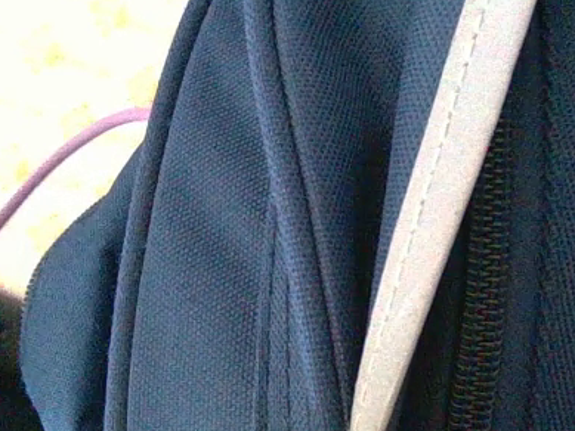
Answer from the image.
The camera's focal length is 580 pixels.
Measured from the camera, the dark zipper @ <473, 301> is 9.1 cm away.
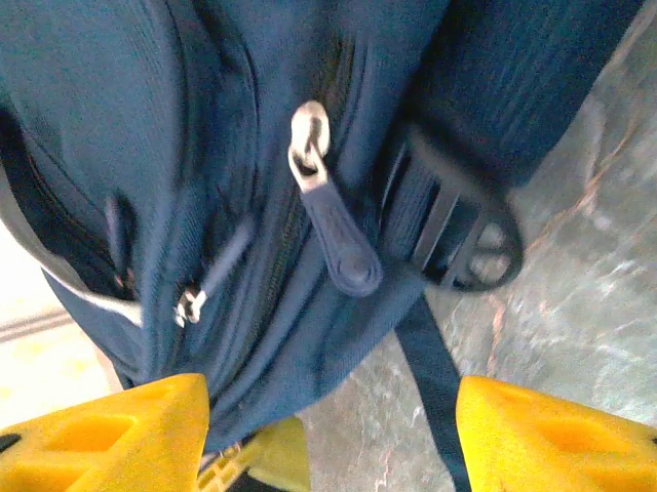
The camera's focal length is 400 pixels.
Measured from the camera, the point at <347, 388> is 22.8 cm away.
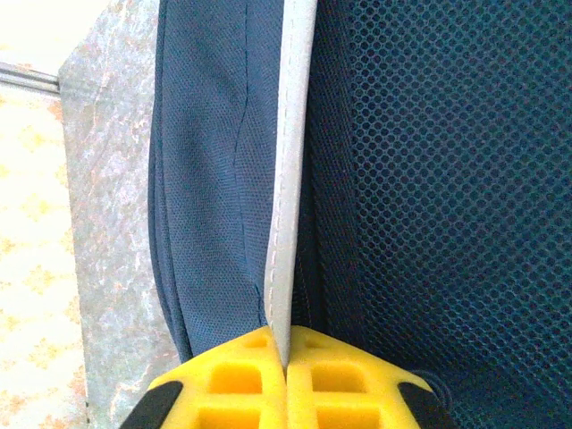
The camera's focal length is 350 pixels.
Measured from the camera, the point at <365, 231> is 9.0 cm away.
